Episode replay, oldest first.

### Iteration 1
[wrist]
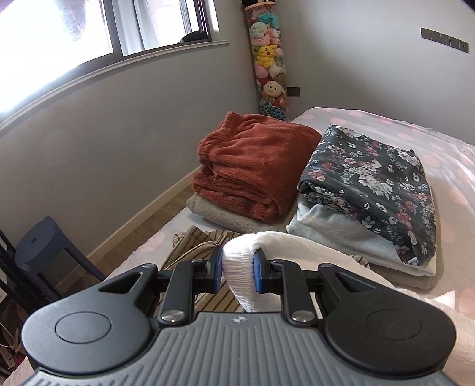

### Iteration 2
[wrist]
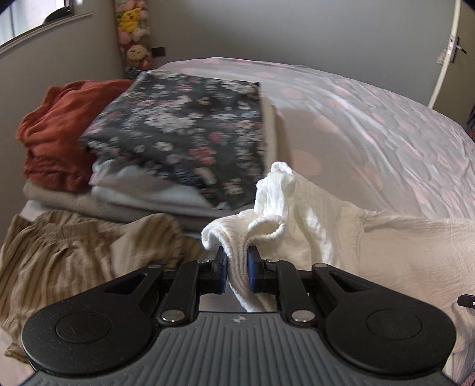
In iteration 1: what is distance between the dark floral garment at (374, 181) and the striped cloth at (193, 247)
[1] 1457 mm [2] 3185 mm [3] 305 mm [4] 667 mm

3

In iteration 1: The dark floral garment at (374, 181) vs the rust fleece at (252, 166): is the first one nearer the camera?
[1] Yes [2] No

1

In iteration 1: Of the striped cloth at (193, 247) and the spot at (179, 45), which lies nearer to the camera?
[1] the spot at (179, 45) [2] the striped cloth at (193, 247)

2

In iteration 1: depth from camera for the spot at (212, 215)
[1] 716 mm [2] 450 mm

2

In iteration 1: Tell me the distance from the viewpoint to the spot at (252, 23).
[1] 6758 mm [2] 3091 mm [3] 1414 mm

3

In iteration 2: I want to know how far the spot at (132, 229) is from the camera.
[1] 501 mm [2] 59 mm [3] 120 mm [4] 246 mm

4

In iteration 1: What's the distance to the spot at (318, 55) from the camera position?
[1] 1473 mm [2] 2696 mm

1

